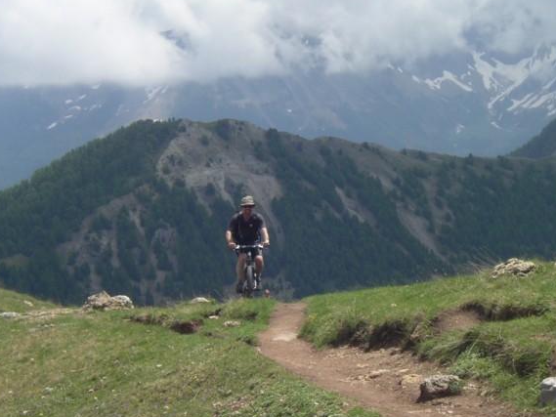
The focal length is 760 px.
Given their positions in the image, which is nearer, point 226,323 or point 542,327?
point 542,327

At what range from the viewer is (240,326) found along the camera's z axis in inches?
923

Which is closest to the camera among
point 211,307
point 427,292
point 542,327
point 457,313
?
point 542,327

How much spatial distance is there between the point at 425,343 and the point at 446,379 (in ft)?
8.20

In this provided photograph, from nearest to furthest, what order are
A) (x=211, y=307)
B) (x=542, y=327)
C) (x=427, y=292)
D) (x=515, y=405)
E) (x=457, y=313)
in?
(x=515, y=405)
(x=542, y=327)
(x=457, y=313)
(x=427, y=292)
(x=211, y=307)

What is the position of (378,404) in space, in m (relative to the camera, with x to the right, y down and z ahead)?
(1.76, 3.44, 13.34)

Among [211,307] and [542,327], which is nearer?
[542,327]

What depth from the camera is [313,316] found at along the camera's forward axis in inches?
868

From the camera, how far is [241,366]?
17.0m

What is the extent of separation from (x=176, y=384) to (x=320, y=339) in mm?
4126

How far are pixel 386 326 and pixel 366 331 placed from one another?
0.71 metres

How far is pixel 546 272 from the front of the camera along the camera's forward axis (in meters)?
20.4

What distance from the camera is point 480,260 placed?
86.4 feet

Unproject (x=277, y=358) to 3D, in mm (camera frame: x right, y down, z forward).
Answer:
(-20, 3590, 18254)

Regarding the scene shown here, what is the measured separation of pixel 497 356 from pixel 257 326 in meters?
10.3

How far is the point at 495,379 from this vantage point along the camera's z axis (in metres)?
13.2

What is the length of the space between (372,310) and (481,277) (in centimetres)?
363

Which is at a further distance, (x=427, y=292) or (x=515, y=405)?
(x=427, y=292)

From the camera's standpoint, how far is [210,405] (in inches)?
615

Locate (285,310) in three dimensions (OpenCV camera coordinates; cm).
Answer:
(27, 341, 2569)

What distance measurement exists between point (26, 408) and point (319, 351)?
24.5 ft

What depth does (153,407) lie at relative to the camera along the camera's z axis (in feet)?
54.8

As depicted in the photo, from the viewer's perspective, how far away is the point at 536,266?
69.9 feet
